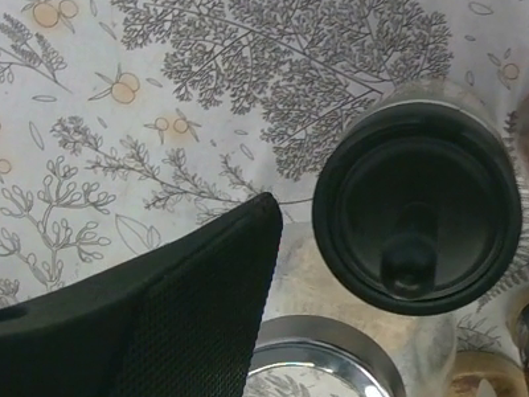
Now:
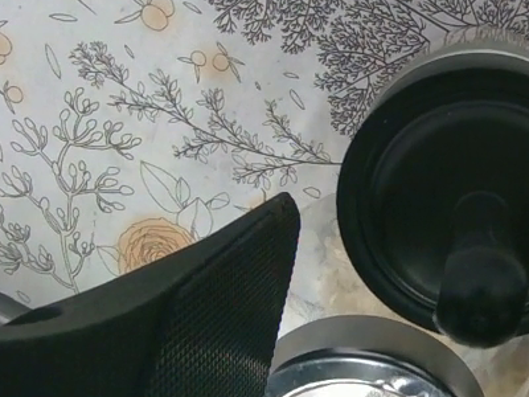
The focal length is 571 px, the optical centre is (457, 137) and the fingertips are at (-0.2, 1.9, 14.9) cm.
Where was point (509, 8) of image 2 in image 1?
[416, 64]
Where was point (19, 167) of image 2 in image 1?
[8, 229]
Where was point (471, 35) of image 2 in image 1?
[386, 88]
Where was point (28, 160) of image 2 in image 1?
[16, 222]
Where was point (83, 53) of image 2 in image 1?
[63, 127]
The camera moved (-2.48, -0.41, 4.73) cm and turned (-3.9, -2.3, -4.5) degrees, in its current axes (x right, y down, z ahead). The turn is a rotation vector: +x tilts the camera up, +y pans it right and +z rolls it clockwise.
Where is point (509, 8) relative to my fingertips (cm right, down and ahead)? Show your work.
Same point in image 1: (416, 64)
Lens distortion: small
With the camera's turn undone = (416, 64) rotated by (3.9, 2.3, 4.5) degrees = (446, 22)
Disparity in x = 446 - 509 = -63 px
Pixels from centre = 446 - 457 = -11 px
Depth = (focal length * move right - pixels from centre * move ahead) / disparity = (571 * (-2.48) - (-11) * 4.73) / (-63) = (-1416.08 - (-52.03)) / (-63) = -1364.05 / (-63) = 21.7 cm
Right of the camera = (x - centre x) * depth / focal length = (509 - 457) * 21.7 / 571 = 2.0 cm
Down from the camera = (y - centre y) * depth / focal length = (8 - 137) * 21.7 / 571 = -4.9 cm
Offset = (right, down, depth) - fingertips = (2.0, -4.9, 21.7) - (-0.2, 1.9, 14.9) = (2.2, -6.8, 6.8) cm
Between the fingers? no
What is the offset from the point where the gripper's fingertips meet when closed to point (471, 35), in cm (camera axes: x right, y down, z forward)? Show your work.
Same point in image 1: (386, 88)
Lens distortion: small
With the camera's turn undone = (386, 88) rotated by (3.9, 2.3, 4.5) degrees = (414, 44)
Disparity in x = 414 - 471 = -57 px
Pixels from centre = 414 - 457 = -43 px
Depth = (focal length * move right - pixels from centre * move ahead) / disparity = (571 * (-2.48) - (-43) * 4.73) / (-57) = (-1416.08 - (-203.39)) / (-57) = -1212.69 / (-57) = 21.3 cm
Right of the camera = (x - centre x) * depth / focal length = (471 - 457) * 21.3 / 571 = 0.5 cm
Down from the camera = (y - centre y) * depth / focal length = (35 - 137) * 21.3 / 571 = -3.8 cm
Offset = (right, down, depth) - fingertips = (0.5, -3.8, 21.3) - (-0.2, 1.9, 14.9) = (0.7, -5.7, 6.4) cm
Between the fingers? no
